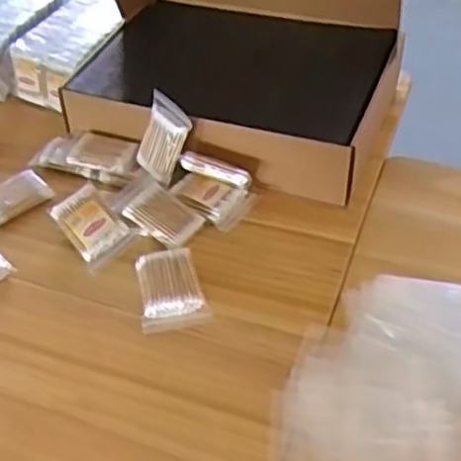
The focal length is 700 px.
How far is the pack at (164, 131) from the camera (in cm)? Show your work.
Edge pixels: (173, 101), (153, 178)
Real span ≈ 8.9 cm
Apparent span = √((173 − 153)² + (178 − 101)²) = 80 px
Depth = focal length × real span ÷ apparent span = 700 × 8.9 ÷ 80 = 77.9 cm
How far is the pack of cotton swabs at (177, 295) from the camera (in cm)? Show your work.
Edge pixels: (162, 250), (177, 329)
Real span ≈ 7.9 cm
Apparent span = √((177 − 162)² + (329 − 250)²) = 80 px
Depth = focal length × real span ÷ apparent span = 700 × 7.9 ÷ 80 = 69.1 cm
